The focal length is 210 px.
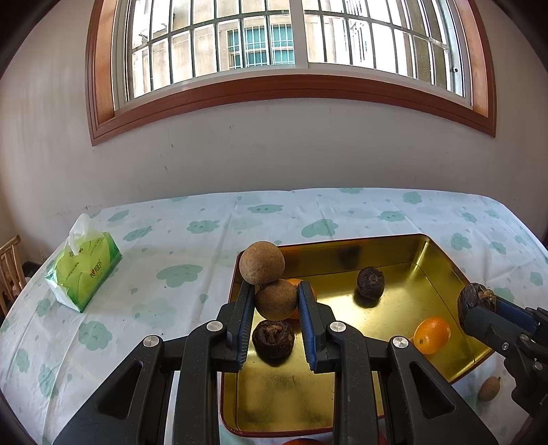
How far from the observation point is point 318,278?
0.812 feet

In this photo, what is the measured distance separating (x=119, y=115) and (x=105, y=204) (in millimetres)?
380

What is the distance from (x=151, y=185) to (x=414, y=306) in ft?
2.49

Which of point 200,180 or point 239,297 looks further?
point 200,180

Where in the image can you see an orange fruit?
[303, 442]

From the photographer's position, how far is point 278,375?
5.97 inches

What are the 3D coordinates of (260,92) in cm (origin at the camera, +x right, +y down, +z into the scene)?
(-3.9, -36.7, 46.5)

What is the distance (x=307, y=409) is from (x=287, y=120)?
1.922 feet

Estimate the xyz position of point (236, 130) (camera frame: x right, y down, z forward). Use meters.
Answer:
(-0.107, -0.279, 0.528)

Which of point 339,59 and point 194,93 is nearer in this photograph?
point 194,93

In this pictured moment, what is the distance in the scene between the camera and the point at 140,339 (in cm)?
17.6

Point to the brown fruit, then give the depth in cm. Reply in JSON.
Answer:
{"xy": [276, 299], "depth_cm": 10.9}

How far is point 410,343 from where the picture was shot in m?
0.06

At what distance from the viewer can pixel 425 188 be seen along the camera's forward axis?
0.57 meters

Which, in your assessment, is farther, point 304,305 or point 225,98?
point 225,98

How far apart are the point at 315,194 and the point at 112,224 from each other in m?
0.50

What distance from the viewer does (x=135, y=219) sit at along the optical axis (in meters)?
0.42

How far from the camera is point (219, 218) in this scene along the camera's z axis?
15.50 inches

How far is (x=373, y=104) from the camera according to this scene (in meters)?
0.46
